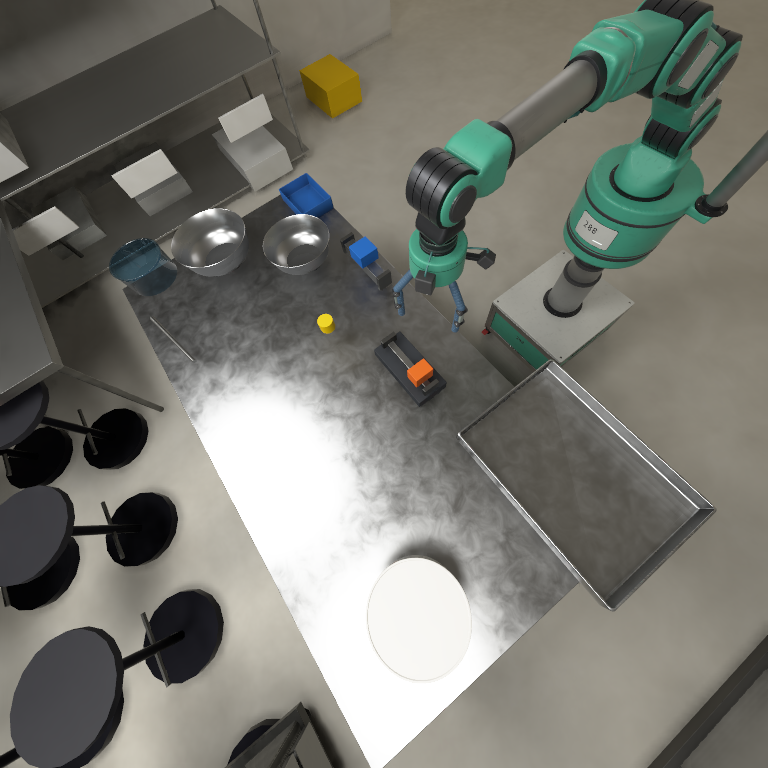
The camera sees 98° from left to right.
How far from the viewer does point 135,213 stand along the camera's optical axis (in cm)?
275.2

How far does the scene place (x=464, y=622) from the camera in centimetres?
81.9

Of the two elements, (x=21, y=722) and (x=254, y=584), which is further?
(x=254, y=584)

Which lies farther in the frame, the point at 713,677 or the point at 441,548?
the point at 713,677

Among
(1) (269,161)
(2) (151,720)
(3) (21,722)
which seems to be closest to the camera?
(3) (21,722)

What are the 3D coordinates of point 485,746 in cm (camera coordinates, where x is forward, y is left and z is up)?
(141.4, -43.0, -153.4)

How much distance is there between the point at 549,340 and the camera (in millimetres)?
1713

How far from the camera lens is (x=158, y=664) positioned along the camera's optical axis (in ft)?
4.73

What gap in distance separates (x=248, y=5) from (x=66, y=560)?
13.694 ft

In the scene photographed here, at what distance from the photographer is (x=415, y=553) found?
100.8 cm

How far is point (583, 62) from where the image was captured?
1.590 feet

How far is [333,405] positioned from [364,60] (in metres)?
3.96

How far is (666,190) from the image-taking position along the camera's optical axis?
1076 millimetres

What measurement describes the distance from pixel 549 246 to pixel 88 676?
3.11 m

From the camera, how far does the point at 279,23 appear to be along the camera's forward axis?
2.90 meters

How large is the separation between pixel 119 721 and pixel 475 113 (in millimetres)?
4615

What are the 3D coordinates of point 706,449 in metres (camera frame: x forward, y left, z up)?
(1.748, -1.687, -0.343)

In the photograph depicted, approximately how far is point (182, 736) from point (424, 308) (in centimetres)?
220.3

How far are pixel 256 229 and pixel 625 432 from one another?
1691 mm

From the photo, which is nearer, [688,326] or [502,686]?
[502,686]

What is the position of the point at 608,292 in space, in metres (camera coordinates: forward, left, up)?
(1.780, -1.196, 0.487)

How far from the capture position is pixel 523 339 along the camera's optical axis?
71.56 inches

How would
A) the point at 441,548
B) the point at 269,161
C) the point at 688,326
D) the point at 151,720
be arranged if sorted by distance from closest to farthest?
the point at 441,548 → the point at 151,720 → the point at 688,326 → the point at 269,161
